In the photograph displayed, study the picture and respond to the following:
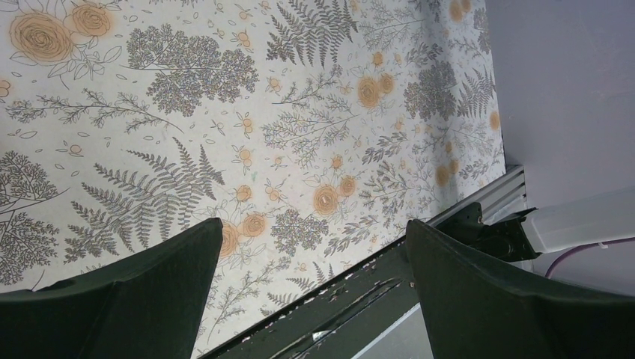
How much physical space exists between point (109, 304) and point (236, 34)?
1.140ft

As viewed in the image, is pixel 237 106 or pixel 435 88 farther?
pixel 435 88

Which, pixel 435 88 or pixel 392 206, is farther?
pixel 435 88

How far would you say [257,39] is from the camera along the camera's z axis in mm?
370

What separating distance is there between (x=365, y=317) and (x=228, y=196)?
0.28m

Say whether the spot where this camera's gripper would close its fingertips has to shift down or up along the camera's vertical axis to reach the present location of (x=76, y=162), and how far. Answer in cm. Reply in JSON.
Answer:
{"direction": "up", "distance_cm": 3.6}

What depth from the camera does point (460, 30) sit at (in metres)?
0.60

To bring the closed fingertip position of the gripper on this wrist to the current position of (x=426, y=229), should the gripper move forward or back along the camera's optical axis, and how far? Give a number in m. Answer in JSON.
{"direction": "back", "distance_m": 0.024}

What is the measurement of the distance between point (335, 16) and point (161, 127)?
271mm

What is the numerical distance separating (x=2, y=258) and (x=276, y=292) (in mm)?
256

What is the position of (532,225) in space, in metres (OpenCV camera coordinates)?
(0.304, 0.061, 0.456)

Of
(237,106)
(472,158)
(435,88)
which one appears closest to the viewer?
(237,106)

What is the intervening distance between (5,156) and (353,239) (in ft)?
1.24

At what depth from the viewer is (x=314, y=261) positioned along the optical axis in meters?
0.43

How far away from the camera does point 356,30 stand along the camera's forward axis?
1.488ft

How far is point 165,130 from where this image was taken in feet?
1.04

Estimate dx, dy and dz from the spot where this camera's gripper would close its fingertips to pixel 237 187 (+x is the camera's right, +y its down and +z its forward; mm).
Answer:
(-90, -14, 213)

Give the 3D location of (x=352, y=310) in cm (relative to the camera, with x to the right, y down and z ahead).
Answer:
(4.8, 18.5, 46.7)

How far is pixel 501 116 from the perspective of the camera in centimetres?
74.0

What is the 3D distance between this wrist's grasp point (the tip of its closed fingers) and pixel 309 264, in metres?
0.29

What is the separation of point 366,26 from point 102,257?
0.43 meters

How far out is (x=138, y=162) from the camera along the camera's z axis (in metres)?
0.31

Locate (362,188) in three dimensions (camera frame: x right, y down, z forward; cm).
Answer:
(6.4, 0.9, 47.1)

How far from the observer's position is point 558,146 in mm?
684

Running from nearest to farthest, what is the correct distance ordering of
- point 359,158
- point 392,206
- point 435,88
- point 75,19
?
1. point 75,19
2. point 359,158
3. point 392,206
4. point 435,88

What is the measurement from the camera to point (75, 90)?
0.28 m

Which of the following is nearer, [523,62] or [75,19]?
[75,19]
